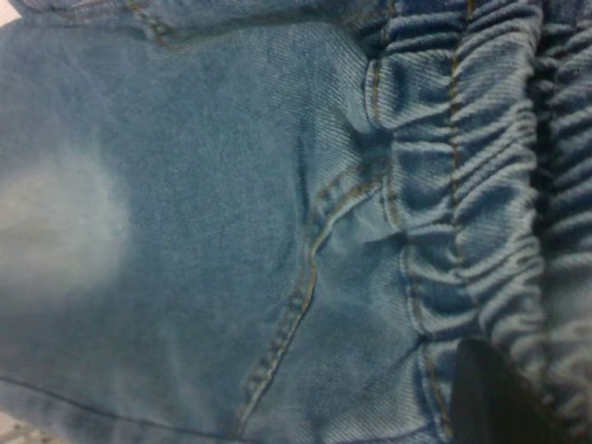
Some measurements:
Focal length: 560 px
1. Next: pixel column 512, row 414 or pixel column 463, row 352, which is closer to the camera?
pixel column 512, row 414
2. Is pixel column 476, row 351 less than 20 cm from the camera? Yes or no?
yes
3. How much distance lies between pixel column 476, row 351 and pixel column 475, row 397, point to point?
1.4 cm
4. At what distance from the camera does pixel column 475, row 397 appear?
10.3 cm
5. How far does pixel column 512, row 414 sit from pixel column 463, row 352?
2.6 cm
